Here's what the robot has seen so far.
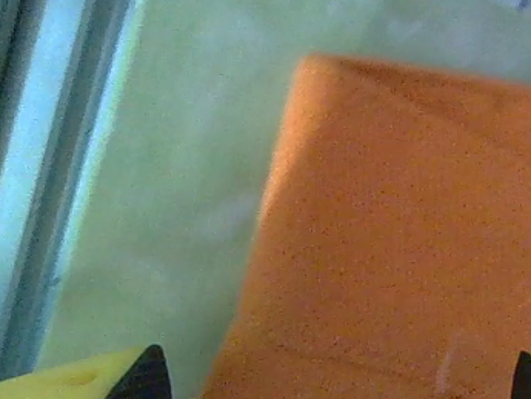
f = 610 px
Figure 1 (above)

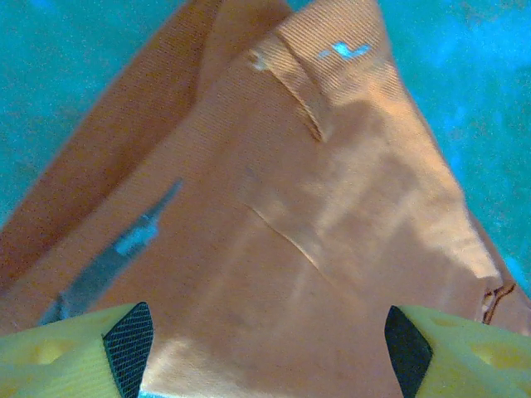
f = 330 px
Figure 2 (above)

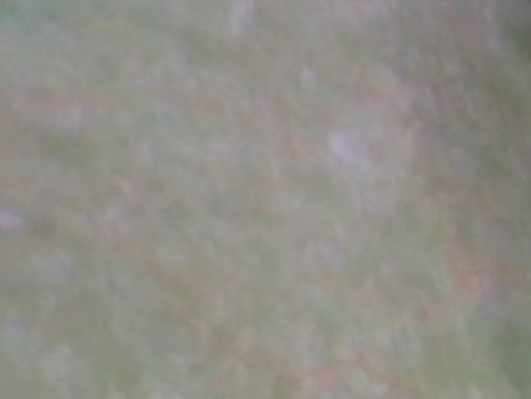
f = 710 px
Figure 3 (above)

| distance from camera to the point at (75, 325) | 28 centimetres |
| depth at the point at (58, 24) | 33 centimetres |
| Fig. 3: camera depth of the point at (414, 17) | 54 centimetres |
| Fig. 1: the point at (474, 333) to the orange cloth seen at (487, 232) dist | 2 centimetres |
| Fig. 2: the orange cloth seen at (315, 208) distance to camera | 21 centimetres |
